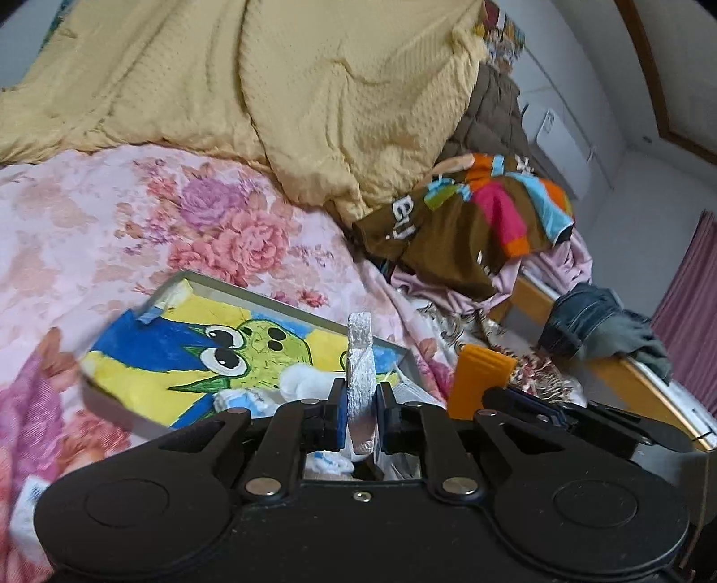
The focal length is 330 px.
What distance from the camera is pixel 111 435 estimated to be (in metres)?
0.21

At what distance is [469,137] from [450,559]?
3.019 ft

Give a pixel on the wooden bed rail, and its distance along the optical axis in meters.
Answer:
(628, 377), 0.452 meters

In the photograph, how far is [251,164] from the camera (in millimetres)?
639

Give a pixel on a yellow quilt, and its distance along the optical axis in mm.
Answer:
(269,90), 680 mm

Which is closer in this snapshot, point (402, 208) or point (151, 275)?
point (151, 275)

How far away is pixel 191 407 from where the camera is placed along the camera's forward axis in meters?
0.28

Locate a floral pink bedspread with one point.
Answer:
(135, 224)

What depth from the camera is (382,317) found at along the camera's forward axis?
0.59 m

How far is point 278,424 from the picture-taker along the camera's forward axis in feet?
0.29

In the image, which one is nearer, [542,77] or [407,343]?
[407,343]

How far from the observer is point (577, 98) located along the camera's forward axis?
61.33 inches

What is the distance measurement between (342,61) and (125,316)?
36.85 inches

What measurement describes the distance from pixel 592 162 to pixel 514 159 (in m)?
1.97

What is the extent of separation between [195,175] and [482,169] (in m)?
0.65

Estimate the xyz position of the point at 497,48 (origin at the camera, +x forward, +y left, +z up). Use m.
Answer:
(1.134, -0.637, 1.239)

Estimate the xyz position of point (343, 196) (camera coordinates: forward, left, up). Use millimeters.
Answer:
(697, 43, 244)

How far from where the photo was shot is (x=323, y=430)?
100mm

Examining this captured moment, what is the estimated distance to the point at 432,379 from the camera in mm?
472
